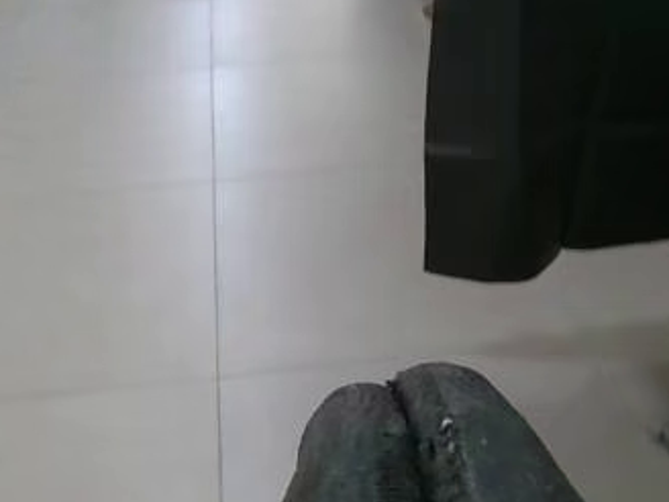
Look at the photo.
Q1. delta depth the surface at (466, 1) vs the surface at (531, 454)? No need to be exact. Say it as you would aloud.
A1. seventy-two centimetres

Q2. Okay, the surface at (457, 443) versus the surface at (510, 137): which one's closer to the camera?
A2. the surface at (457, 443)

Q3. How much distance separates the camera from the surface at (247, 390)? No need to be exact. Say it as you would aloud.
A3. one hundred eight centimetres

